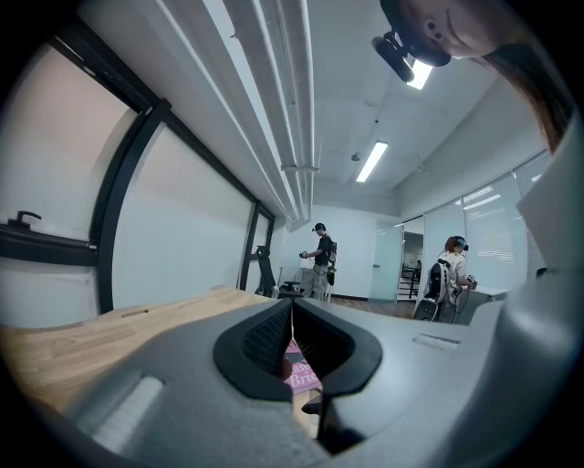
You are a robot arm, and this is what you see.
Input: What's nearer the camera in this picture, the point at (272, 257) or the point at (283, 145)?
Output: the point at (283, 145)
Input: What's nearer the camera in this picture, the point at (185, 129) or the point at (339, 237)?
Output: the point at (185, 129)
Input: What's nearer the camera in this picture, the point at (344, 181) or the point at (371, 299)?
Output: the point at (371, 299)
